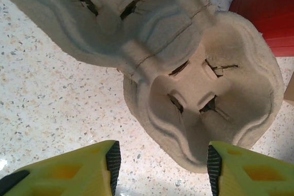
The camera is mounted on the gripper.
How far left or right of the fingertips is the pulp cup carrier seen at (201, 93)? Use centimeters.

3.6 cm to the right or so.

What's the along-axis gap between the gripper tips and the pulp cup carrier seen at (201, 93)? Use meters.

That'd be 0.095 m.

